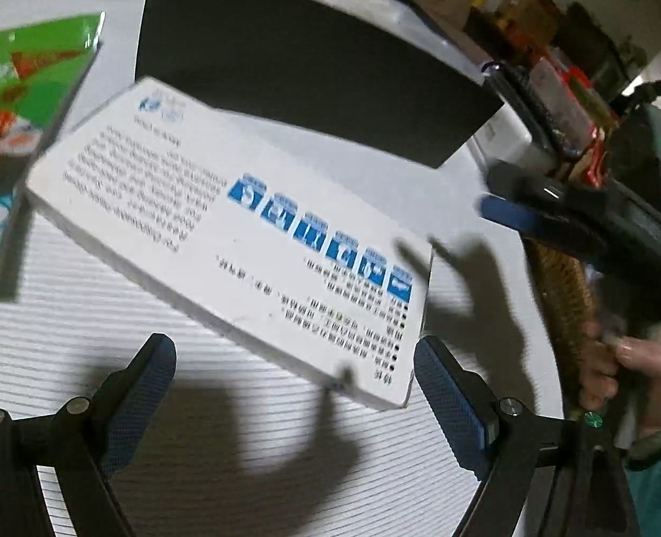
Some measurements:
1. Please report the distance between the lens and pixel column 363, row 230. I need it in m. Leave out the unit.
0.223
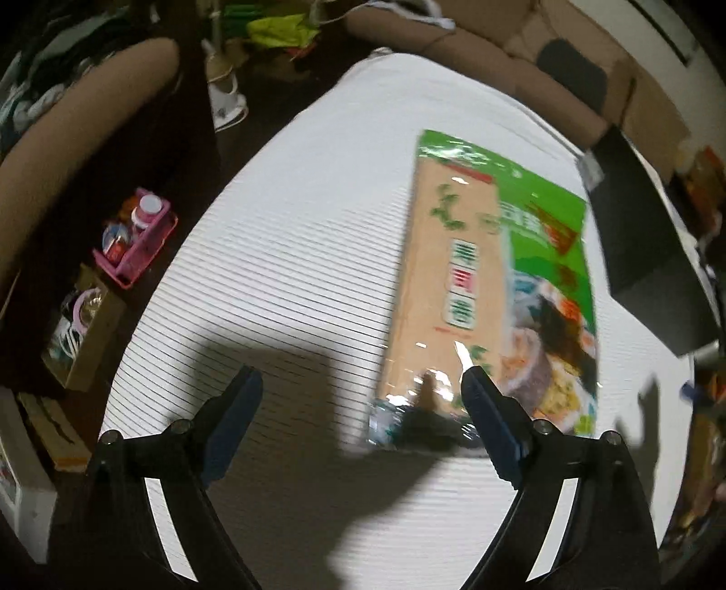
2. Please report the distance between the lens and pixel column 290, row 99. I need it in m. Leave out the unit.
0.857
